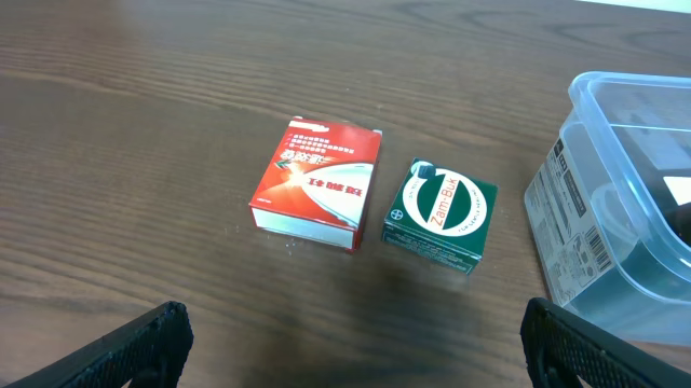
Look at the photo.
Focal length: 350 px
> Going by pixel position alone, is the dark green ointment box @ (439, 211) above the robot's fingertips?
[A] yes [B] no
[A] yes
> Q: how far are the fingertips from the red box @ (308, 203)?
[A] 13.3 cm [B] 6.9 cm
[A] 13.3 cm
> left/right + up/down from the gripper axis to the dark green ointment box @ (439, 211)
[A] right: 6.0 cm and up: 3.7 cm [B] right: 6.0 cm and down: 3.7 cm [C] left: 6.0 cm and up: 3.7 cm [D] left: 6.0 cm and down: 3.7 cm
[B] right: 6.0 cm and down: 3.7 cm
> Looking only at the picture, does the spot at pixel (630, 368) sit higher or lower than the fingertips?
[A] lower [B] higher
[A] lower
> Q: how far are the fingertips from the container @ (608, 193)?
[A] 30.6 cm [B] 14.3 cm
[B] 14.3 cm
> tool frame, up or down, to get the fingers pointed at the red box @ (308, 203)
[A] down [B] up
[A] down
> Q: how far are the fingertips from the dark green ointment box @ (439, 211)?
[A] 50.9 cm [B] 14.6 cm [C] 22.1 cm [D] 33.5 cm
[B] 14.6 cm
